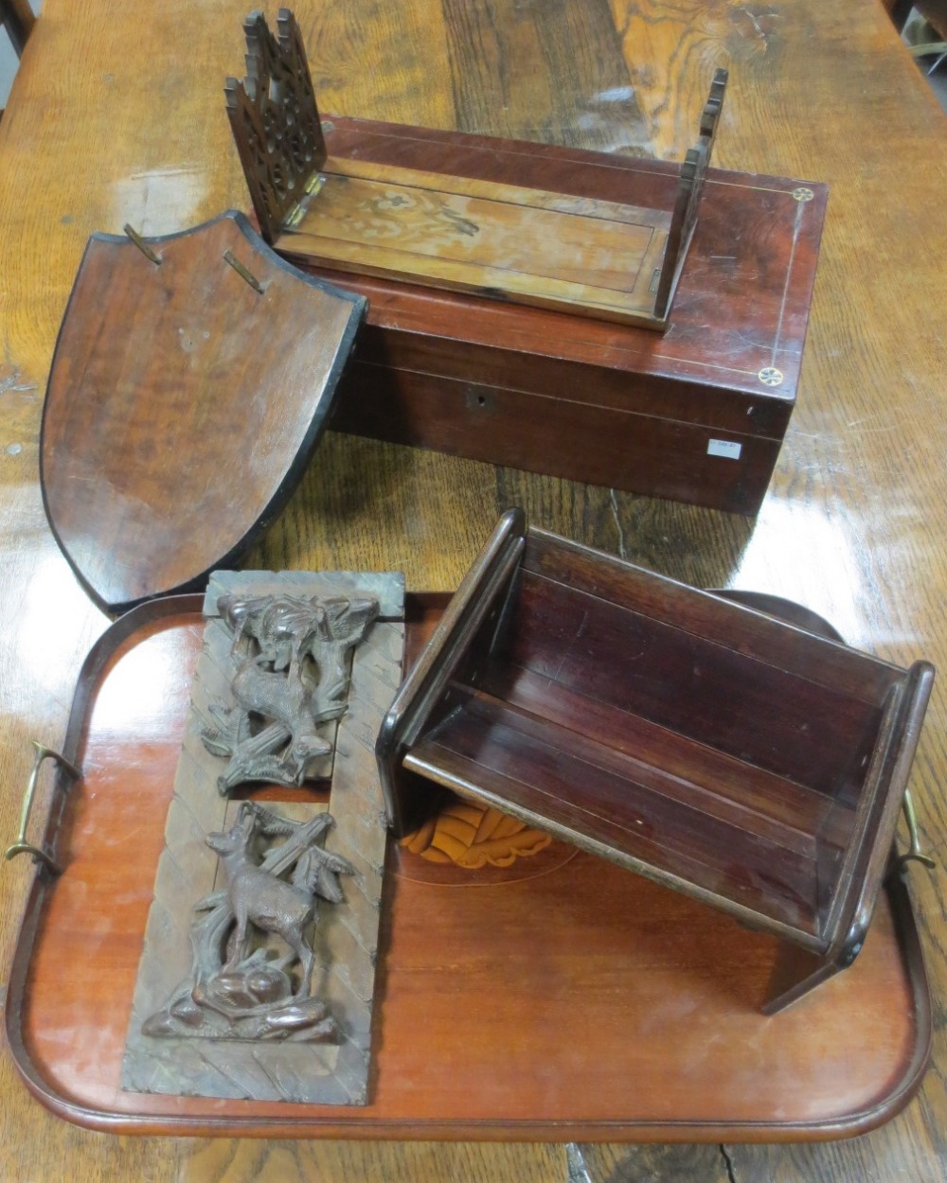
The carved deer figure @ (271, 890) is how far from the carved openwork panel @ (276, 119) in m? Use a full sentence.
The actual distance between the carved openwork panel @ (276, 119) and the carved deer figure @ (271, 890) is close to 0.542 m.
At what distance from the camera does the carved stag figure @ (268, 911) appear in m? Use a full sentence.
The estimated depth of the carved stag figure @ (268, 911) from the camera is 0.858 m.
If I'm looking through this camera, how far away is the carved openwork panel @ (276, 119) in m? Use a full sentence.
The z-distance from the camera to the carved openwork panel @ (276, 119) is 1.046 m.
